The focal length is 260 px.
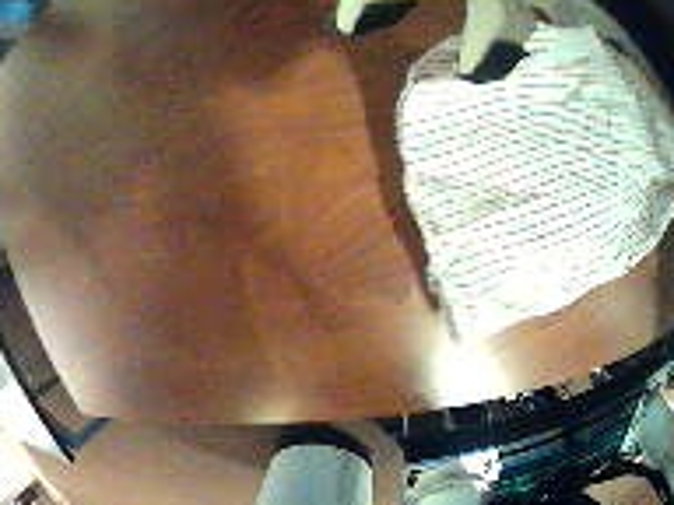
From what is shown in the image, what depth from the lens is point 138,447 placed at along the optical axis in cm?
116.8

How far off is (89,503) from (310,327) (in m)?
5.169

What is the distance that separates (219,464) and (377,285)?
171.0 centimetres

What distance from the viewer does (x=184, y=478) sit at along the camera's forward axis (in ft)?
3.870

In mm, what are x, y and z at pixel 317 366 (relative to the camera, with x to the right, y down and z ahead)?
(-12, 89, 195)

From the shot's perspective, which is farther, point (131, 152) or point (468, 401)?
point (468, 401)

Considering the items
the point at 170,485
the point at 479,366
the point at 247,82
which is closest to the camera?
the point at 247,82

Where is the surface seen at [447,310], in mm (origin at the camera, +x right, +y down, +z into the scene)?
(80, 38, 186)

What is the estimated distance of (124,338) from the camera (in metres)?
0.199

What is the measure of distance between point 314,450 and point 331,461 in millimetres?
91

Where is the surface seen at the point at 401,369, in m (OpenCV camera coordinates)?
(0.054, 0.087, 0.193)

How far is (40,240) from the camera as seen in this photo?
7.33 inches

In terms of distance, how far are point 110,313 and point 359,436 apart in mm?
1161

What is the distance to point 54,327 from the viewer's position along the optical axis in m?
0.203

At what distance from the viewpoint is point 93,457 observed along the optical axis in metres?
1.260

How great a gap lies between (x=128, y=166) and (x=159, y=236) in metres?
0.069

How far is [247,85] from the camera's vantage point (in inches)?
6.61

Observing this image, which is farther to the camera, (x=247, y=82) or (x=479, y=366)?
(x=479, y=366)

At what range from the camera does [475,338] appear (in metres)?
0.188

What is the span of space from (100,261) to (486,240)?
308 millimetres

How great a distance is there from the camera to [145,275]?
0.620ft

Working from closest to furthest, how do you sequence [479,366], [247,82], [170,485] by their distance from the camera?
[247,82] → [479,366] → [170,485]
